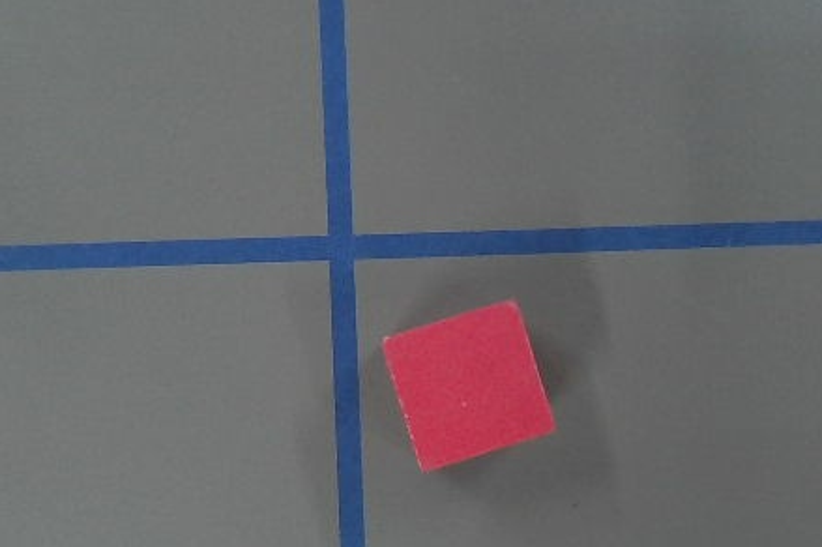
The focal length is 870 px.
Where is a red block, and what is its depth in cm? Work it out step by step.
Pixel: (465, 371)
Edges: (402, 406), (536, 364)
Span in pixels = √((536 − 402)² + (406 − 364)²) = 140 px
Actual span ≈ 4.9 cm
Depth = focal length × actual span ÷ span in pixels = 870 × 4.9 ÷ 140 = 30.4 cm
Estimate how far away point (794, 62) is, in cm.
35.5
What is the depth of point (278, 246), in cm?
34.5
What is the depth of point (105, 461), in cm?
34.3
